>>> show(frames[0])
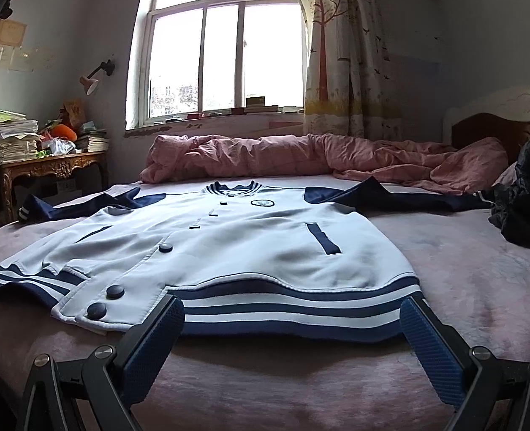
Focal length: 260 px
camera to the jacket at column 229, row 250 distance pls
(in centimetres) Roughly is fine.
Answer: 32 cm.
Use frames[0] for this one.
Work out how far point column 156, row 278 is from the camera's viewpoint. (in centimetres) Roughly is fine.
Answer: 23 cm.
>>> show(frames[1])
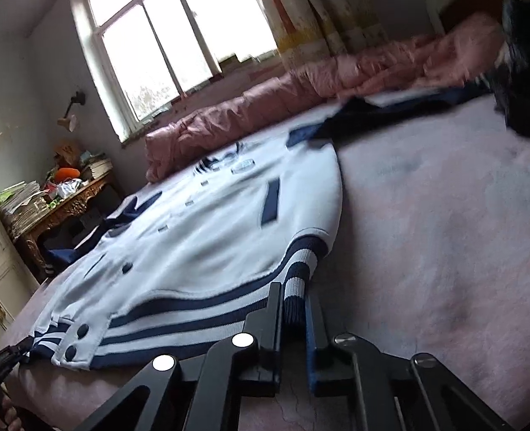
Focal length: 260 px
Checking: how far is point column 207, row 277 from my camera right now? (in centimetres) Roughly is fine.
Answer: 20 cm.
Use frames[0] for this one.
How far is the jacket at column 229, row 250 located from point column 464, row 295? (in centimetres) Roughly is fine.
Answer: 27 cm.
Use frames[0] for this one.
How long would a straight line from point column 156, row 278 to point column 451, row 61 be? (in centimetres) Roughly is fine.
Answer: 207 cm.
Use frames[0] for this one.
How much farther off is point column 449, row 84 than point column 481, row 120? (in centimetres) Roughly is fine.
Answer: 27 cm.
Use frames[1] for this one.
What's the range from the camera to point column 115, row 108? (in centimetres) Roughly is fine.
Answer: 164 cm.
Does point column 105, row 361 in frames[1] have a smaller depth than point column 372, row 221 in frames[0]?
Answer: Yes.
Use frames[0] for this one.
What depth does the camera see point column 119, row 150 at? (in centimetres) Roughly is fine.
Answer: 164 cm.
